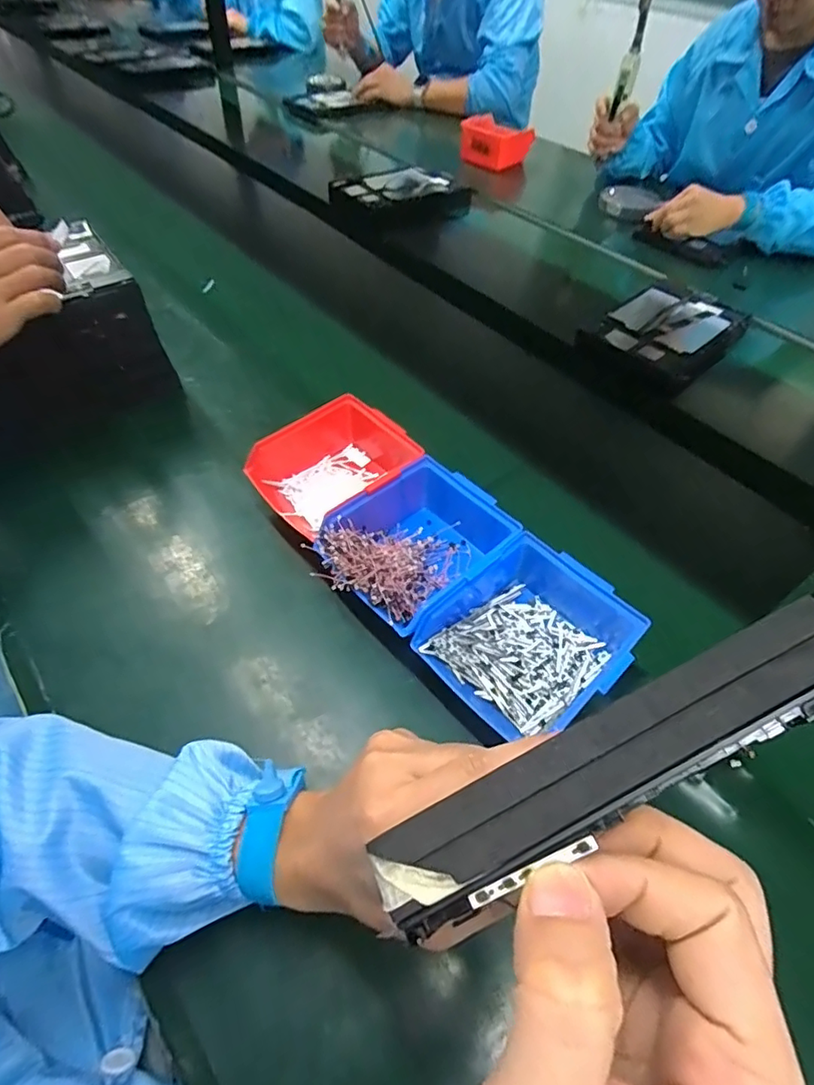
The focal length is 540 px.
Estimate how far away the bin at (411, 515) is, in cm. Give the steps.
Edge pixels: (360, 600), (482, 489)
True span ≈ 14.6 cm
Span in pixels = √((482 - 360)² + (600 - 489)²) = 165 px
Distance = focal length · true span / span in pixels = 540 · 14.6 / 165 = 47.8 cm
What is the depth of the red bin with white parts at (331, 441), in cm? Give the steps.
Edge pixels: (269, 506), (387, 415)
True span ≈ 14.8 cm
Span in pixels = √((387 - 269)² + (506 - 415)²) = 149 px
Distance = focal length · true span / span in pixels = 540 · 14.8 / 149 = 53.6 cm
